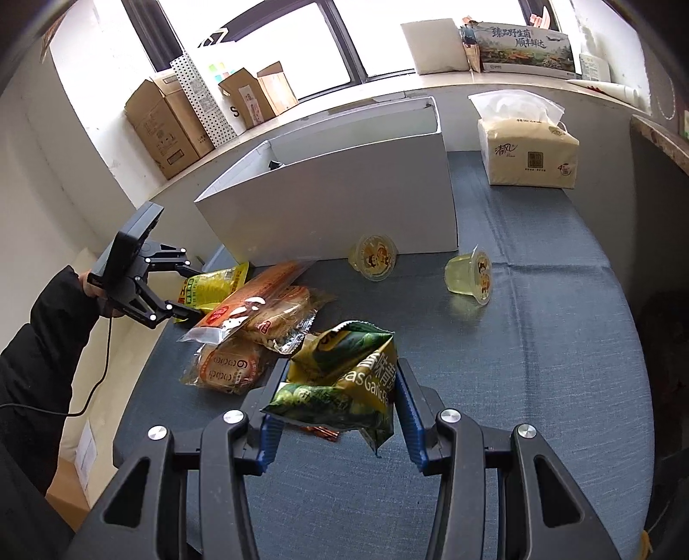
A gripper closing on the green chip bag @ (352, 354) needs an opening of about 4.2 centimeters.
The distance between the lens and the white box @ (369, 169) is 19.9 centimeters.
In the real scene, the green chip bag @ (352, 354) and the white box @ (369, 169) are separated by 16.3 centimeters, point to point.
